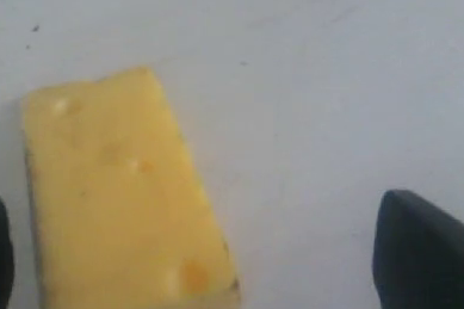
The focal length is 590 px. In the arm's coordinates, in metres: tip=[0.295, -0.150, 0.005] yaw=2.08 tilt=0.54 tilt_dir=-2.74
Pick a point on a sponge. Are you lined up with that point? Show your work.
Sponge: at (128, 222)
Going straight down, the gripper lands at: (202, 280)
Gap right in the picture: about -0.015 m
Gap up in the picture: about 0.012 m
Picture right, in the arm's axes = (cos(yaw), sin(yaw)) = (cos(2.08), sin(2.08)) = (-0.487, 0.873)
Picture up, in the arm's axes = (-sin(yaw), cos(yaw)) = (-0.873, -0.487)
Move = gap right * picture right + gap up * picture up = -0.015 * (-0.487, 0.873) + 0.012 * (-0.873, -0.487) = (-0.003, -0.019) m
Goal = tip + move = (0.295, -0.150) + (-0.003, -0.019) = (0.292, -0.169) m
Distance to move = sqrt((-0.003)^2 + (-0.019)^2) = 0.019 m
Lined up (within 0.02 m)? 0.019 < 0.02, so yes
